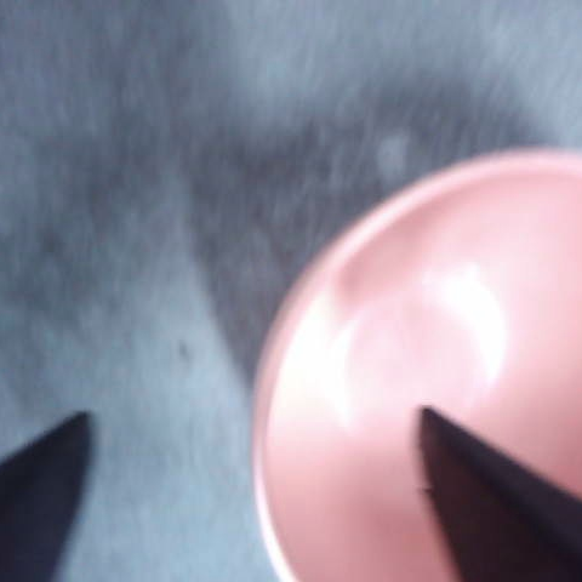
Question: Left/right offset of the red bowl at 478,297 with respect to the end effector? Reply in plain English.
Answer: Compared with the fingertips, the red bowl at 478,297 sits off to the side by 66 millimeters to the right.

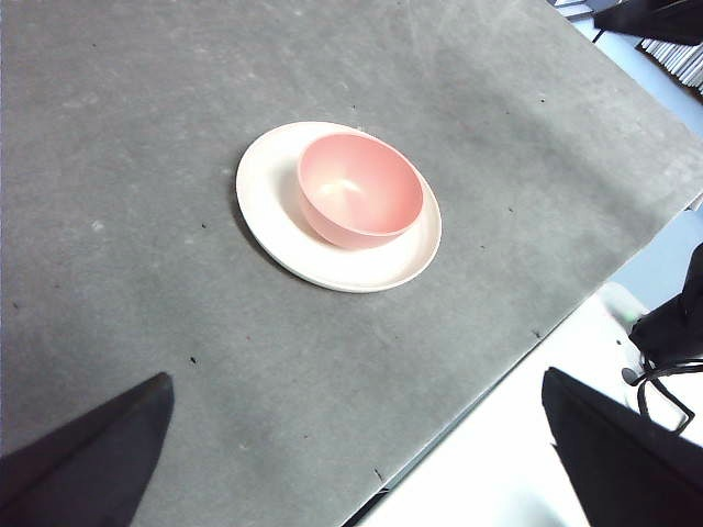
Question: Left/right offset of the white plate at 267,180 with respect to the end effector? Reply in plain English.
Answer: Compared with the fingertips, the white plate at 267,180 sits off to the side by 88 millimeters to the left.

